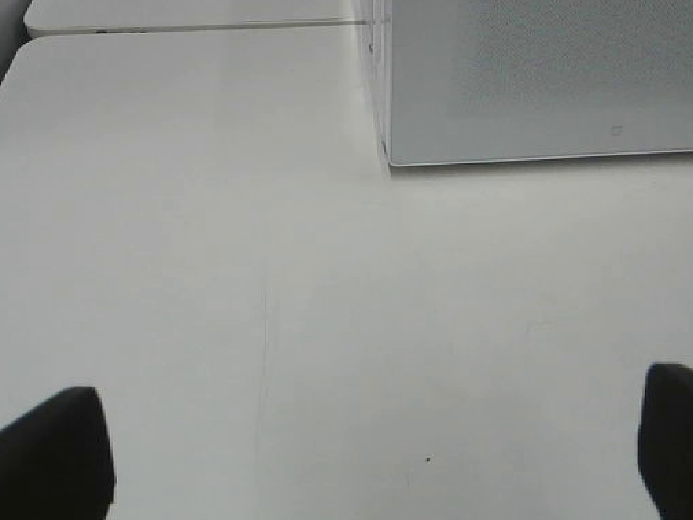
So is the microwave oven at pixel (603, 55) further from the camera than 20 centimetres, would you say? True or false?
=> True.
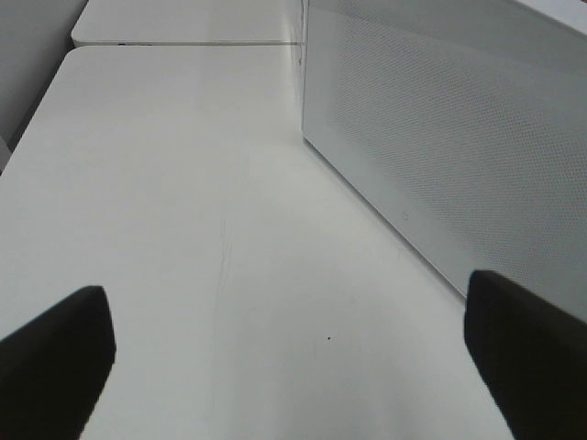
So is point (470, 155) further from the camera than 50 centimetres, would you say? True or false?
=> False.
